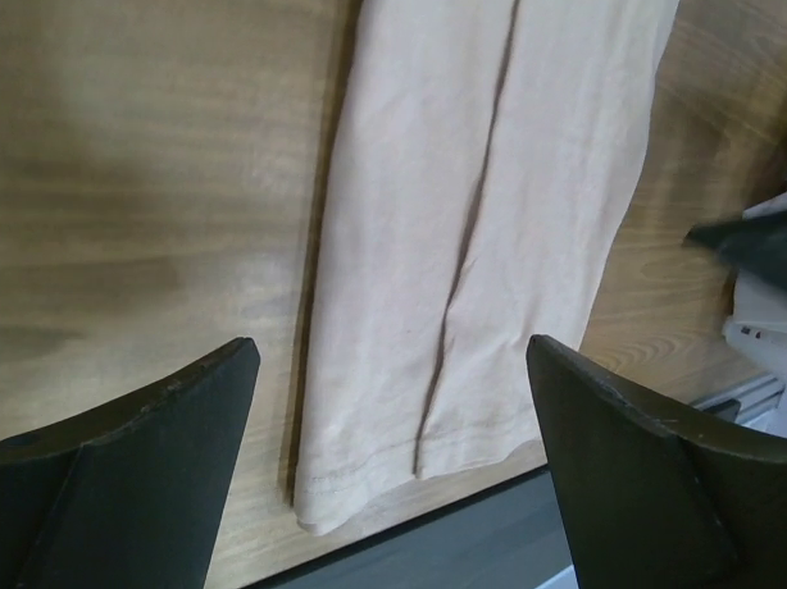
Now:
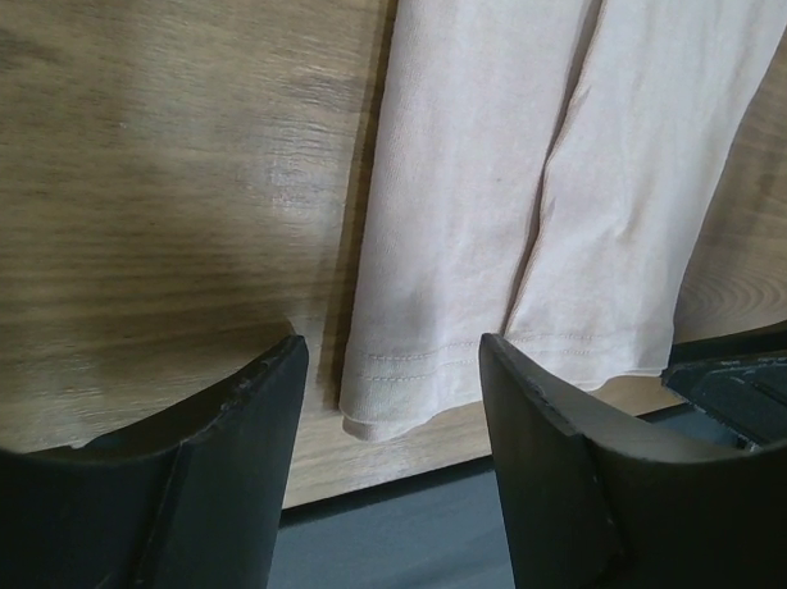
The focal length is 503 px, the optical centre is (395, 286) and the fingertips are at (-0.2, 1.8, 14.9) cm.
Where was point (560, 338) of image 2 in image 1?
[469, 428]
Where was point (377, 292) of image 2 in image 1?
[316, 435]
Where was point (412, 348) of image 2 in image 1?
[344, 468]
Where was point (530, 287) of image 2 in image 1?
[439, 400]
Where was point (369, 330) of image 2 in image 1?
[312, 462]
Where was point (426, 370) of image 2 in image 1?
[355, 480]
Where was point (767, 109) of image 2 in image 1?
[643, 217]
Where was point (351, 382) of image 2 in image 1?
[301, 496]
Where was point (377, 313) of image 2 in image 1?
[317, 449]
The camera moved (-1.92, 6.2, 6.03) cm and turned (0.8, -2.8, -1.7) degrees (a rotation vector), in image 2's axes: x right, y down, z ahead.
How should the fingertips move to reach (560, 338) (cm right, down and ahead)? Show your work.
In image 1: (469, 428)
Lens distortion: small
With the camera's turn undone = (469, 428) rotated by (-0.8, 2.8, 1.7) degrees = (490, 439)
Parallax in y = 439 - 338 = 101 px
Pixels from centre = 439 - 286 = 153 px
Depth = (focal length * move down - pixels from centre * move ahead) / parallax = (503 * 6.2 - 153 * 6.03) / 101 = (3118.6 - 922.59) / 101 = 2196.01 / 101 = 21.7 cm
Right of the camera = (x - centre x) * depth / focal length = (560 - 395) * 21.7 / 503 = 7.1 cm
Down from the camera = (y - centre y) * depth / focal length = (338 - 286) * 21.7 / 503 = 2.2 cm
From the fingertips = (right, down, depth) - fingertips = (7.1, 2.2, 21.7) - (-0.2, 1.8, 14.9) = (7.3, 0.4, 6.8) cm
Between the fingers? no
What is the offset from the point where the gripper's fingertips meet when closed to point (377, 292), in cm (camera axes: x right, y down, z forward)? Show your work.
In image 1: (316, 435)
Lens distortion: small
With the camera's turn undone = (316, 435) rotated by (-0.8, 2.8, 1.7) degrees = (336, 440)
Parallax in y = 440 - 292 = 148 px
Pixels from centre = 440 - 286 = 154 px
Depth = (focal length * move down - pixels from centre * move ahead) / parallax = (503 * 6.2 - 154 * 6.03) / 148 = (3118.6 - 928.62) / 148 = 2189.98 / 148 = 14.8 cm
Right of the camera = (x - centre x) * depth / focal length = (377 - 395) * 14.8 / 503 = -0.5 cm
Down from the camera = (y - centre y) * depth / focal length = (292 - 286) * 14.8 / 503 = 0.2 cm
From the fingertips = (right, down, depth) - fingertips = (-0.5, 0.2, 14.8) - (-0.2, 1.8, 14.9) = (-0.3, -1.6, -0.1) cm
Between the fingers? maybe
